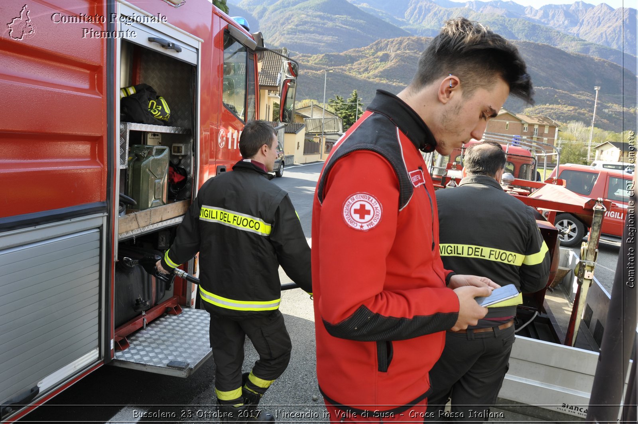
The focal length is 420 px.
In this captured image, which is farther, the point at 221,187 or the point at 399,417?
the point at 221,187

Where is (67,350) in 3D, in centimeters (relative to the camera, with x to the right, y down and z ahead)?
(-133, 73, 223)

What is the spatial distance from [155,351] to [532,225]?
266 centimetres

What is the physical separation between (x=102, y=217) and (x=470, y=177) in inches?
86.8

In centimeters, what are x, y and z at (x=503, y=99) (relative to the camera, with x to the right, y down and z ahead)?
(64, -39, 146)

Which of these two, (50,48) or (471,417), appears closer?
(50,48)

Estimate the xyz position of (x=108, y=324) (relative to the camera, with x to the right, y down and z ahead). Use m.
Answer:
(-1.26, 0.67, 2.53)

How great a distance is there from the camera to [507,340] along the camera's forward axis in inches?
95.5

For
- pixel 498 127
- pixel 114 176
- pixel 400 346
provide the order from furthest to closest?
pixel 498 127 > pixel 114 176 > pixel 400 346

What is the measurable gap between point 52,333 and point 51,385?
0.29 meters

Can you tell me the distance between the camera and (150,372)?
3.40m

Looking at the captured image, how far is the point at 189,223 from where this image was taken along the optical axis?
2.82m

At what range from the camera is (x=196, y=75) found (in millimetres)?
3426

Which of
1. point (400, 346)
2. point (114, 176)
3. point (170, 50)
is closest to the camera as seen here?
point (400, 346)

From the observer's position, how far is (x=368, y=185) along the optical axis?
114cm

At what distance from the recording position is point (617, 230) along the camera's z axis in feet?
33.4

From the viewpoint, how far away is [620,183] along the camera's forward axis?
9.89 metres

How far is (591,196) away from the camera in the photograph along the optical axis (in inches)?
412

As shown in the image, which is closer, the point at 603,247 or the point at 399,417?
the point at 399,417

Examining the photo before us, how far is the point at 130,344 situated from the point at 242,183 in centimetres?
147

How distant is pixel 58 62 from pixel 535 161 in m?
11.0

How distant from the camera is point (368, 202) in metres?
1.12

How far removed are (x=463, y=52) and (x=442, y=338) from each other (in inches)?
37.6
